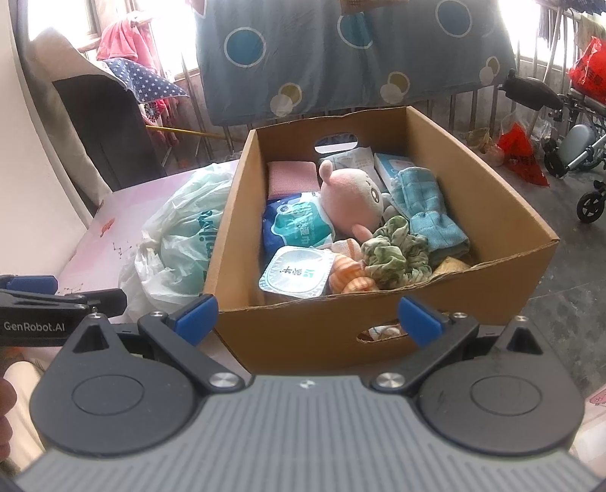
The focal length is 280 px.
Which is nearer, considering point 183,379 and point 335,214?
point 183,379

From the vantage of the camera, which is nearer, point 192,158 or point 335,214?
point 335,214

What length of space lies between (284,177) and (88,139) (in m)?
0.704

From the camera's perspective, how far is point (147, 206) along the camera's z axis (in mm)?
604

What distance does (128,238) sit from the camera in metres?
0.523

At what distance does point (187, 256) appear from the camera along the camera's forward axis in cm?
29.8

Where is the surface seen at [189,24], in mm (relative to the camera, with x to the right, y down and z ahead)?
(-698, -1227, 1164)

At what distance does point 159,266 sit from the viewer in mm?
301

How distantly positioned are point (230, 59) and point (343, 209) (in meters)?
1.293

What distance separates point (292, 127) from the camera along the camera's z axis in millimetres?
444

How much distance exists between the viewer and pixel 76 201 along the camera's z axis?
1.722 feet

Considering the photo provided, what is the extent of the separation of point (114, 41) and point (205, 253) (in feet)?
6.032

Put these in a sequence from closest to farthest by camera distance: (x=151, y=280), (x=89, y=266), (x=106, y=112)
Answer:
(x=151, y=280)
(x=89, y=266)
(x=106, y=112)

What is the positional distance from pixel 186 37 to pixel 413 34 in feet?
4.109

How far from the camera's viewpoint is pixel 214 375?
6.0 cm

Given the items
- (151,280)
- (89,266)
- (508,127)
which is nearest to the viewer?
(151,280)

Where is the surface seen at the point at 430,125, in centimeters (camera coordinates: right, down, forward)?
(17.8, -16.5, 36.6)

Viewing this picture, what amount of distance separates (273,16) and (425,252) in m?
1.341

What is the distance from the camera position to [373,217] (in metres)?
0.320

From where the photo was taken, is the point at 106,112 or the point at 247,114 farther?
the point at 247,114

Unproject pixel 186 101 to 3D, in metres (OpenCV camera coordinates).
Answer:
(-0.749, -0.820, 1.440)

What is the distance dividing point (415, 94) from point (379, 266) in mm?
1334

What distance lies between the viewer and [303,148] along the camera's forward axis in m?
0.464
